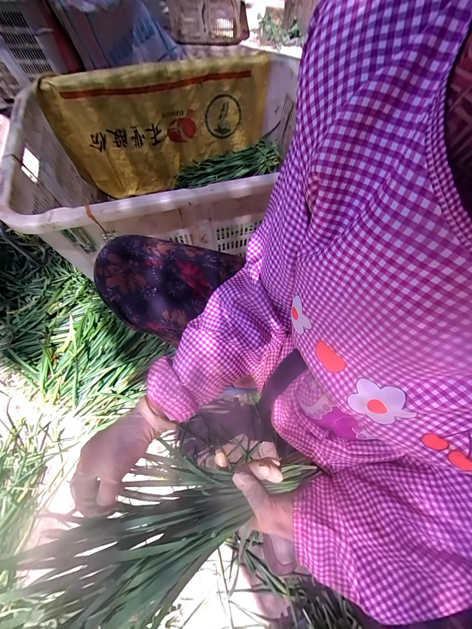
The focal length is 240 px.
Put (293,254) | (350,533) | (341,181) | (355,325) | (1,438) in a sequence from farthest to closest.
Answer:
1. (1,438)
2. (350,533)
3. (293,254)
4. (355,325)
5. (341,181)

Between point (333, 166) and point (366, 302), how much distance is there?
87 mm

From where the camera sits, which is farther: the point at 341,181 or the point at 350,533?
the point at 350,533

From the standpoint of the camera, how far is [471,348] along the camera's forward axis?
130 mm

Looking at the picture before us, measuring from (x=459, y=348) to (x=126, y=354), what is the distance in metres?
0.630

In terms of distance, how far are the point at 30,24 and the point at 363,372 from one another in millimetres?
1186

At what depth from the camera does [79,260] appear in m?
0.496

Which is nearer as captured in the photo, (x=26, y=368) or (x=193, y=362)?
(x=193, y=362)

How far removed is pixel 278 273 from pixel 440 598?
0.349 meters

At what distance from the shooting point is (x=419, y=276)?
123 millimetres

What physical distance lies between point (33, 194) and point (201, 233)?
33.0 cm

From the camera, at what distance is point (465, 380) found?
151 mm

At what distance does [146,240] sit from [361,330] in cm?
29.6

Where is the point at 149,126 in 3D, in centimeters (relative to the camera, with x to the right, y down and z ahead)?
(-24.3, -52.7, 66.6)

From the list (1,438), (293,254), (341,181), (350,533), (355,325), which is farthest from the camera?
(1,438)

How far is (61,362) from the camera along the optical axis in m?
0.568

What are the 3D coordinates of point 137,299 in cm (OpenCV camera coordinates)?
(-13.6, -2.1, 32.7)

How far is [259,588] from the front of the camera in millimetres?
465

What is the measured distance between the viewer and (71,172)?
62.5 cm

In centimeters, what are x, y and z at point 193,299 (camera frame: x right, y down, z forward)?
(-6.2, -2.2, 34.5)

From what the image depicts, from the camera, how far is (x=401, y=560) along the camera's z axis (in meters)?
0.239

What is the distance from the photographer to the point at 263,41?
5.767 ft

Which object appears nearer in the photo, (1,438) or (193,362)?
(193,362)
